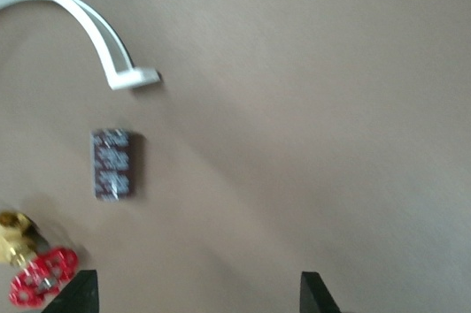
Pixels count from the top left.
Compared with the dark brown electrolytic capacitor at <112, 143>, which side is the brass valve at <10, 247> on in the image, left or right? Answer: left
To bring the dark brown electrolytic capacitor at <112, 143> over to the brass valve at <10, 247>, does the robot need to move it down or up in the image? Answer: down
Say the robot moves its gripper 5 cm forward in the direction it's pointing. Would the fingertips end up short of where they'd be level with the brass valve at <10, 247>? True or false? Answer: True
